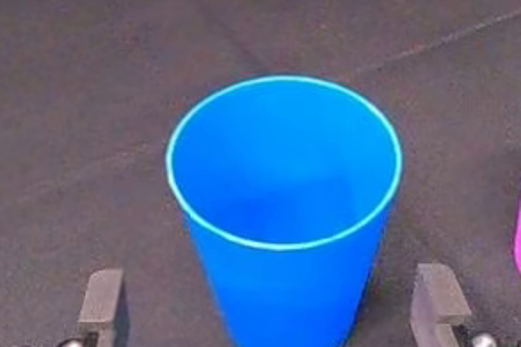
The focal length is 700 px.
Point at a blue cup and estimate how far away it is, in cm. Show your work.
Position in the image: (283, 162)
Edge pixels: (251, 80), (350, 328)
Span in pixels = sqrt((350 - 251)**2 + (328 - 80)**2) = 267 px
True span ~ 8.3 cm
Depth = focal length * true span / span in pixels = 700 * 8.3 / 267 = 21.8 cm
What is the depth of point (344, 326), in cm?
21.8
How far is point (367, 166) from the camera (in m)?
0.21
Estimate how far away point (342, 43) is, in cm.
35.6
